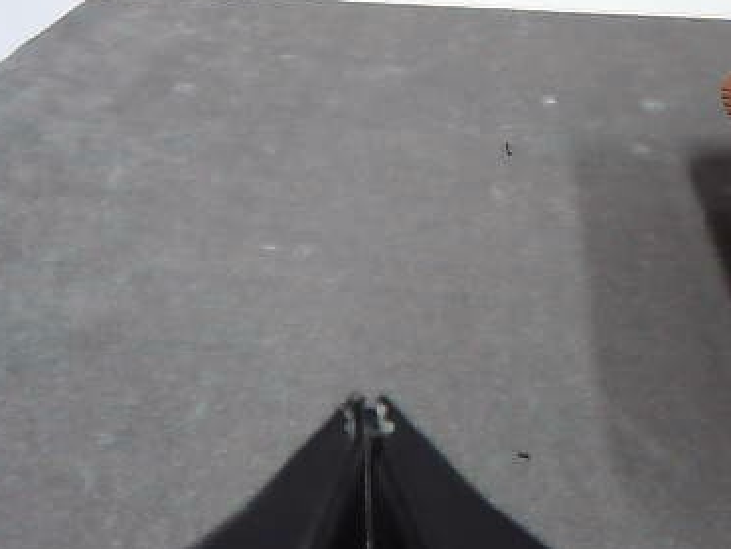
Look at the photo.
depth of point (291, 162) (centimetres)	48.5
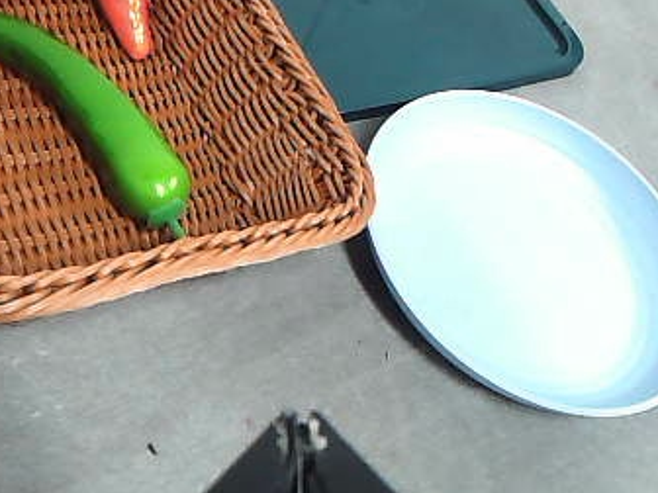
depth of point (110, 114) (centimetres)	37.2
